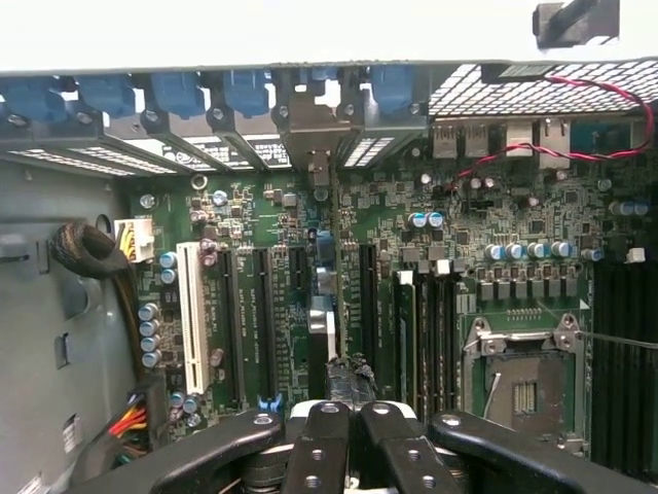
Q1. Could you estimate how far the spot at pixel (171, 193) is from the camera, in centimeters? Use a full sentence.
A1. The range from the camera to the spot at pixel (171, 193) is 23.2 cm.

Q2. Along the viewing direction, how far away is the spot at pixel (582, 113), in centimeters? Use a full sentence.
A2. Measured from the camera, the spot at pixel (582, 113) is 20.3 cm away.

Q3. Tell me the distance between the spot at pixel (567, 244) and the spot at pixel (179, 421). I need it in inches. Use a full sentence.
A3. The real-world distance between the spot at pixel (567, 244) and the spot at pixel (179, 421) is approximately 9.9 in.

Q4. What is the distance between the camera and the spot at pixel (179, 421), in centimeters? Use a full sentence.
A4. From the viewpoint of this photo, the spot at pixel (179, 421) is 24.1 cm away.

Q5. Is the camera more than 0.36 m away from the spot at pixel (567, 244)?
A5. no

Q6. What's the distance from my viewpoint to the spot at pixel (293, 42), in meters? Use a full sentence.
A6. Looking through the camera, the spot at pixel (293, 42) is about 0.084 m away.

